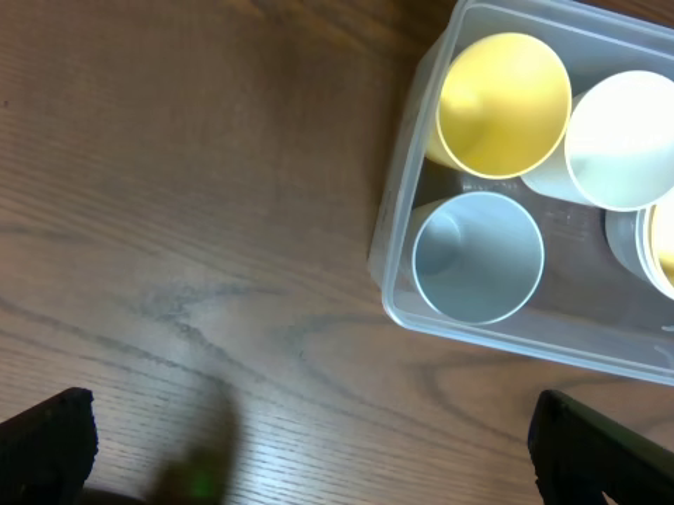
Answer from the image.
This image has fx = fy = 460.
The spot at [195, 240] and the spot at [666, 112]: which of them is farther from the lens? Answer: spot at [195, 240]
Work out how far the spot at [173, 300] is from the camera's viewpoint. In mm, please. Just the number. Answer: 326
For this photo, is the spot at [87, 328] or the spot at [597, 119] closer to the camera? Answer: spot at [597, 119]
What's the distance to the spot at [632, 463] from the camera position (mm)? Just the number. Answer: 67
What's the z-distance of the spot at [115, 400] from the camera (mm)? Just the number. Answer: 329
